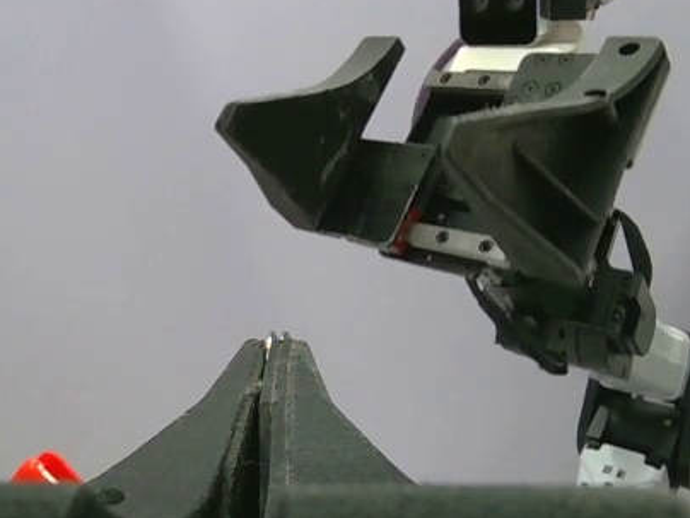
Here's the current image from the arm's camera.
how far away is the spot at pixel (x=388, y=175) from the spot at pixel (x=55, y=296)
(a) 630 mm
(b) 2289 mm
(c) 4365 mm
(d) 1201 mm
(a) 630 mm
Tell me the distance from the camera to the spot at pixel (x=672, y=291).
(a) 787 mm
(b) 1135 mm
(a) 787 mm
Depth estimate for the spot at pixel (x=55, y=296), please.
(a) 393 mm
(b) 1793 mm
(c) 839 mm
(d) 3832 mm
(c) 839 mm
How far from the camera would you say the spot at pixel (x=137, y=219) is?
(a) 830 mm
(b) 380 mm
(a) 830 mm
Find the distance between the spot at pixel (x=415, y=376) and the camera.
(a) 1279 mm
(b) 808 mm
(b) 808 mm
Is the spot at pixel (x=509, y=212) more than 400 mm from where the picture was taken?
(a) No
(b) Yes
(a) No
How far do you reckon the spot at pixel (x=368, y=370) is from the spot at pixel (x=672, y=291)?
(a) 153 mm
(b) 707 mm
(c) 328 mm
(c) 328 mm
